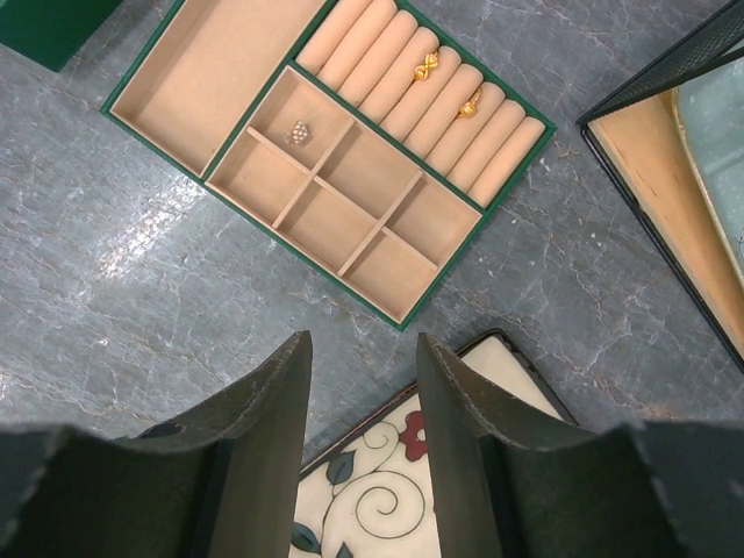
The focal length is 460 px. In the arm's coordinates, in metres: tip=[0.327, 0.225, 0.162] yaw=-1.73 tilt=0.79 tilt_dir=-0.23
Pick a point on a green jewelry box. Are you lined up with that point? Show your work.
Green jewelry box: at (350, 200)
Going straight down, the gripper lands at: (351, 299)
Gap right in the picture ≈ 0.000 m
Gap up in the picture ≈ 0.059 m
Picture right, in the arm's axes = (cos(yaw), sin(yaw)) = (cos(-1.73), sin(-1.73)) = (-0.159, -0.987)
Picture up, in the arm's axes = (-sin(yaw), cos(yaw)) = (0.987, -0.159)
Move = gap right × picture right + gap up × picture up = 0.000 × (-0.159, -0.987) + 0.059 × (0.987, -0.159) = (0.058, -0.009) m
Target = tip + move = (0.327, 0.225) + (0.058, -0.009) = (0.385, 0.216) m
Distance to move = √(0.058² + (-0.009)²) = 0.059 m
Lined up (within 0.02 m)? 0.059 ≥ 0.02, so no
